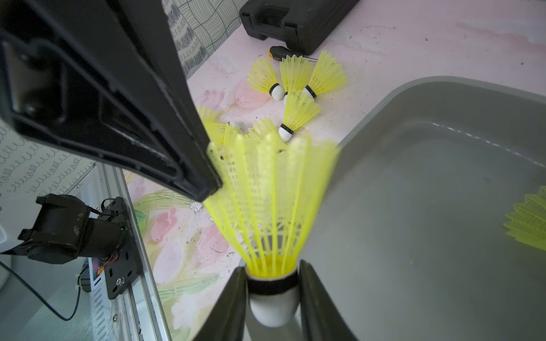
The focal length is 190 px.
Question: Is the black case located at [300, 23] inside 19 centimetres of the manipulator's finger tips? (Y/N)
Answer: N

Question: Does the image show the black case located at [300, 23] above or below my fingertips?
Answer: above

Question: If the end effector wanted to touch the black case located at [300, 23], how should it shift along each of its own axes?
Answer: 5.3 centimetres to the right, 15.4 centimetres up and 37.3 centimetres forward

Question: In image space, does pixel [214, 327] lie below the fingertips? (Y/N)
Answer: Y

